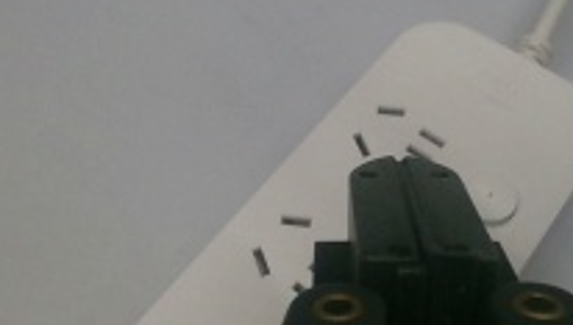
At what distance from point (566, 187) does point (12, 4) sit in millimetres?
215

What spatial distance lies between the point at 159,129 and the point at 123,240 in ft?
0.135

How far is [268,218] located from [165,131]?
0.069m

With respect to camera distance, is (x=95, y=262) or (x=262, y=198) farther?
(x=95, y=262)

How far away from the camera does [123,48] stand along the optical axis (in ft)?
0.759

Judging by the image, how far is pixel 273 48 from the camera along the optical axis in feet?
0.737

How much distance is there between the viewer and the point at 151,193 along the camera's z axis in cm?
20.1

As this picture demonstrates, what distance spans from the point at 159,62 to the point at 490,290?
6.93 inches

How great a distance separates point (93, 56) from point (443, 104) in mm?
133

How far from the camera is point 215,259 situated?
0.509ft

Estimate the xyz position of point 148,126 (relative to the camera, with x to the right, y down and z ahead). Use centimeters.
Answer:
(-4.7, -1.2, 21.4)

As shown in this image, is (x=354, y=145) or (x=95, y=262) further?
(x=95, y=262)

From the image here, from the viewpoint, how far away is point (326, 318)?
6.9cm

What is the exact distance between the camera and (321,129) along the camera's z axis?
0.170 meters

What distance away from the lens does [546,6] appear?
20.1 centimetres

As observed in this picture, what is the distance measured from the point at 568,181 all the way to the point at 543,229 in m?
0.016

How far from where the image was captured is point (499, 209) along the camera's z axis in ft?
0.496

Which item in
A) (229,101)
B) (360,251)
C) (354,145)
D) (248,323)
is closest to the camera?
(360,251)

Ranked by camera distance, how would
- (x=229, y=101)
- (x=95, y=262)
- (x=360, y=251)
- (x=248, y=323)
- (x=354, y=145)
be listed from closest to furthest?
(x=360, y=251)
(x=248, y=323)
(x=354, y=145)
(x=95, y=262)
(x=229, y=101)

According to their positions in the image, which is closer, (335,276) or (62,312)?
(335,276)

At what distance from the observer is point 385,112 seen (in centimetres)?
17.0

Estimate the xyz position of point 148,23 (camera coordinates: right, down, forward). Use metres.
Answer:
(-0.052, -0.053, 0.236)

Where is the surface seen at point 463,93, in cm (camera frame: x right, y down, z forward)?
(5.1, -2.0, 17.1)
